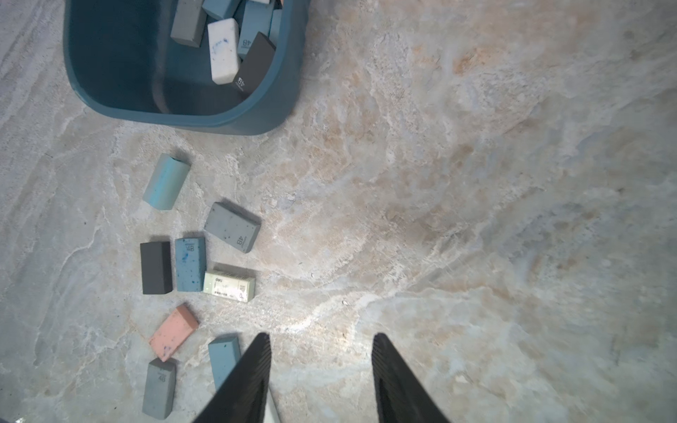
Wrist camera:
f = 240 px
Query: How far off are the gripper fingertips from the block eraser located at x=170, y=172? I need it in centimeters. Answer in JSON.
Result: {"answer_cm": 19.6}
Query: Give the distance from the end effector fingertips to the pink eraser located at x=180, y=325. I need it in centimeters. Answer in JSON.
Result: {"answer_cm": 17.9}
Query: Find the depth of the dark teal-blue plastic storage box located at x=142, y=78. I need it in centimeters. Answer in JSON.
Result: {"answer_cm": 20.9}
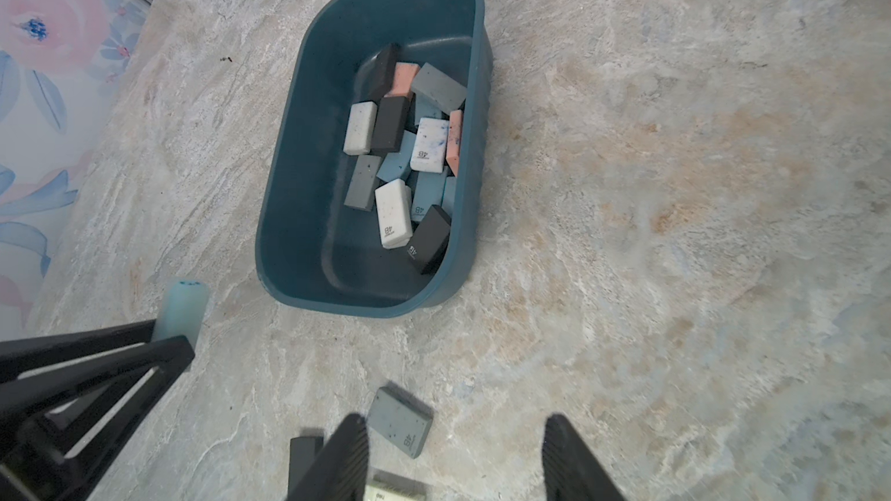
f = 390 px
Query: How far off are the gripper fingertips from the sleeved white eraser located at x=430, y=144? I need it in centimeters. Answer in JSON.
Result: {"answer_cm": 23.5}
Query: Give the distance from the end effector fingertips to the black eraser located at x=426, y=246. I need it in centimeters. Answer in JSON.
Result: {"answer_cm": 19.6}
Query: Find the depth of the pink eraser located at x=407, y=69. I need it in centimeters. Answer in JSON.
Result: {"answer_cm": 34.7}
